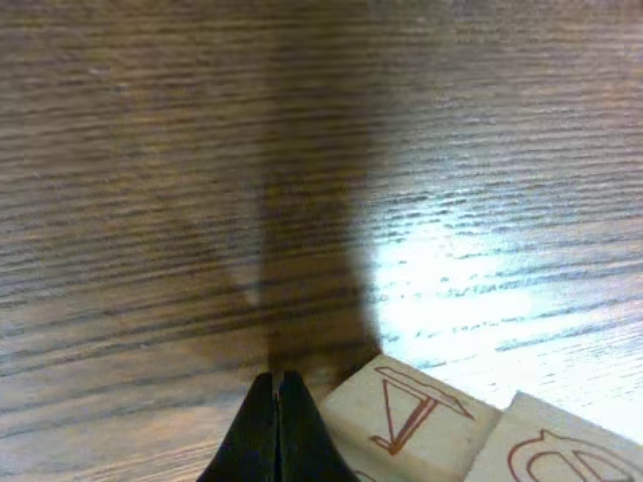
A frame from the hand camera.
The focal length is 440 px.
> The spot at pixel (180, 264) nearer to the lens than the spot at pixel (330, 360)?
yes
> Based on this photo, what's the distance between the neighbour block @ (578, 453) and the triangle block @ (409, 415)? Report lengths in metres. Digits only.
0.031
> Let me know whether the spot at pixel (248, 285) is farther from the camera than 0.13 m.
no
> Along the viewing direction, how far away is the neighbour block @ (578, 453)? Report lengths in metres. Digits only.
0.085
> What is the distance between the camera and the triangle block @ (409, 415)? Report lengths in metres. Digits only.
0.091
